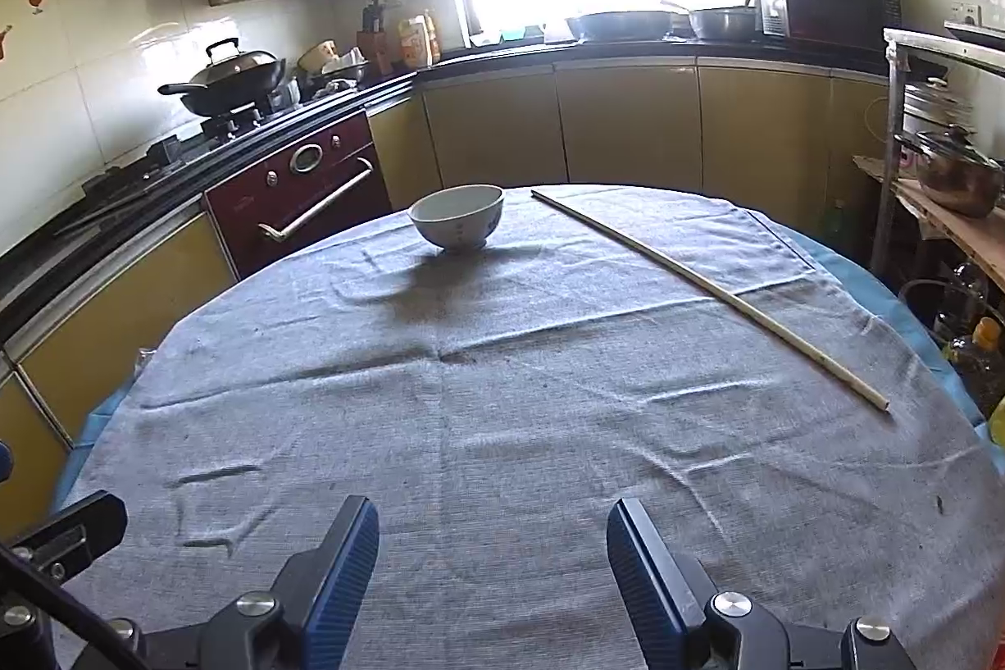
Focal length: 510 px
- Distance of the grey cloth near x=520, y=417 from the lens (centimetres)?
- Somewhere near 35.5 centimetres.
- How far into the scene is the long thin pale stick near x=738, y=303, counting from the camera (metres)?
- That's 0.406 metres.
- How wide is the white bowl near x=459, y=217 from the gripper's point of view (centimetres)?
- Approximately 10.0 centimetres.
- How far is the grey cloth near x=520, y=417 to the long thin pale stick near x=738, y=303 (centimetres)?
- I'd say 22.6 centimetres.
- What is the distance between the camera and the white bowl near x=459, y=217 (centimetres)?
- About 53.2 centimetres from the camera.
